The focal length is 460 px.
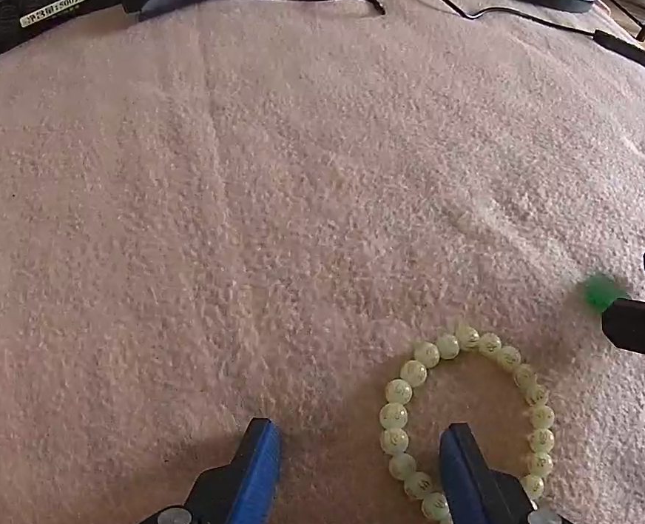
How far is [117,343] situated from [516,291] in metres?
0.134

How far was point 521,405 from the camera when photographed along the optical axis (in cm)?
12.9

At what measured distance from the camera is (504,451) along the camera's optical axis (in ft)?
0.394

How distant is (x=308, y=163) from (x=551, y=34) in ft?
0.845

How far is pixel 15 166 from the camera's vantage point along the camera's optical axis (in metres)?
0.162

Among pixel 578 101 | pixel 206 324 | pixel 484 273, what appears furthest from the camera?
pixel 578 101

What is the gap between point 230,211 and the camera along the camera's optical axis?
0.157 meters

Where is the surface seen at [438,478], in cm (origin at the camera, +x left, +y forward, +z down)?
(-3.2, 11.5, 6.0)

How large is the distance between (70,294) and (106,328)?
0.020 meters

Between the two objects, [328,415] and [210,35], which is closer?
[328,415]

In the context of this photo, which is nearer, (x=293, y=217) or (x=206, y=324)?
(x=206, y=324)

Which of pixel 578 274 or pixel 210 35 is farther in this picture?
pixel 210 35

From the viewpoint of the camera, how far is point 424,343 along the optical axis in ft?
0.444

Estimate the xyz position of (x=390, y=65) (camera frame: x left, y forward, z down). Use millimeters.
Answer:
(-34, 222, -103)

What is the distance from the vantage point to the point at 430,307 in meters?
0.145

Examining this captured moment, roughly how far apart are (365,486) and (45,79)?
24.1 centimetres

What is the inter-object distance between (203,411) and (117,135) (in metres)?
0.123

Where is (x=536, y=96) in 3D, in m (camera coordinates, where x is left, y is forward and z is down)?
(-0.120, 0.230, -0.098)

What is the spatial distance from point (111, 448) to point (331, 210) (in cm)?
10.6

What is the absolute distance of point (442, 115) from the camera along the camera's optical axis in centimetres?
20.3

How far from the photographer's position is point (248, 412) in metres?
0.120

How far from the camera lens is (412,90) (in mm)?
211

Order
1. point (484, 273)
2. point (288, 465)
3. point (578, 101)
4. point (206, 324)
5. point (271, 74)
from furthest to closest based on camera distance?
point (578, 101), point (271, 74), point (484, 273), point (206, 324), point (288, 465)
